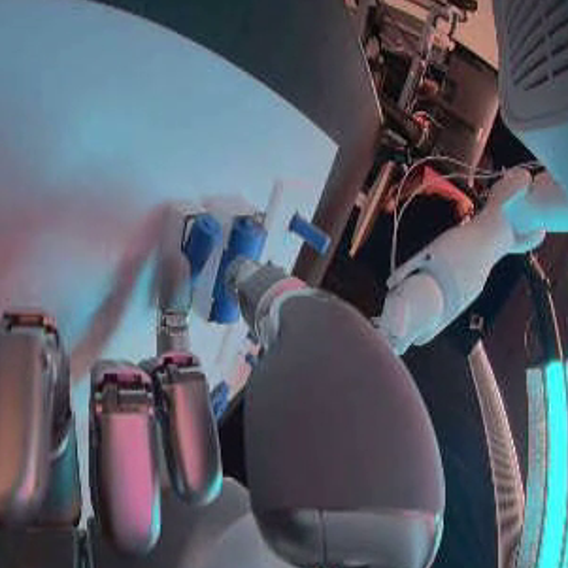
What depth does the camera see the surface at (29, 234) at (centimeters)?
6 centimeters

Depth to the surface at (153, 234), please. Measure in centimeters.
12 centimeters

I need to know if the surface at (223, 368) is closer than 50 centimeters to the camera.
yes

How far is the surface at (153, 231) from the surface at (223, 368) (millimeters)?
227 millimeters

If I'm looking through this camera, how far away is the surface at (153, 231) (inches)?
5 inches

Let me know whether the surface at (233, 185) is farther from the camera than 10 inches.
no

